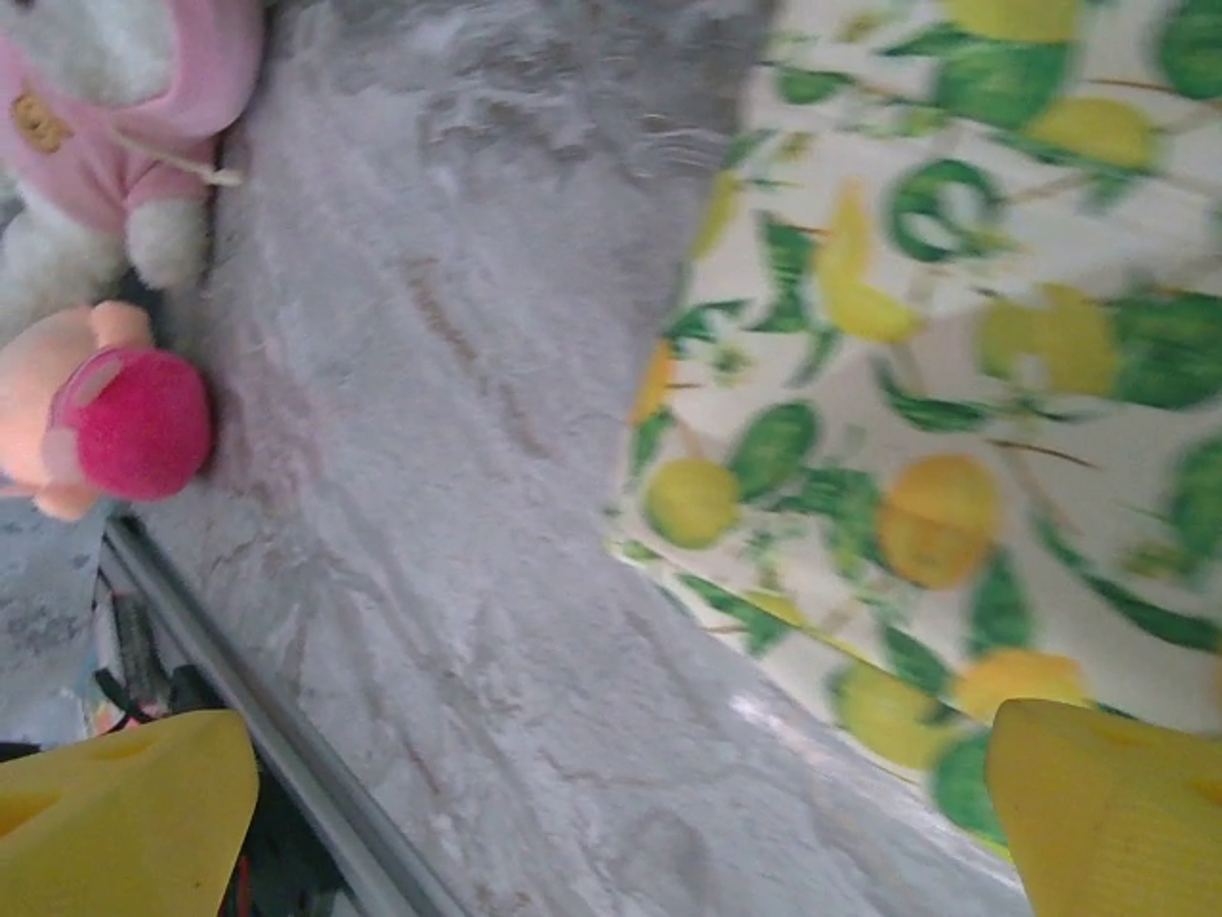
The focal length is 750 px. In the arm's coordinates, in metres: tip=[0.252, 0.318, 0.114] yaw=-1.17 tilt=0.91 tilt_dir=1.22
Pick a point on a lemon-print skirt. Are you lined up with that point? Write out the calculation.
Lemon-print skirt: at (923, 457)
Going straight down, the gripper lands at: (846, 678)
Offset right in the image ≈ 0.015 m
Offset up in the image ≈ 0.039 m
Image right, in the arm's axes = (cos(yaw), sin(yaw)) = (cos(-1.17), sin(-1.17)) = (0.390, -0.921)
Image up, in the arm's axes = (-sin(yaw), cos(yaw)) = (0.921, 0.390)
Move = offset right × image right + offset up × image up = 0.015 × (0.390, -0.921) + 0.039 × (0.921, 0.390) = (0.042, 0.001) m
Target = tip + move = (0.252, 0.318) + (0.042, 0.001) = (0.294, 0.319) m
Length of the move = √(0.042² + 0.001²) = 0.042 m
Lined up (within 0.02 m)? 0.042 ≥ 0.02, so no
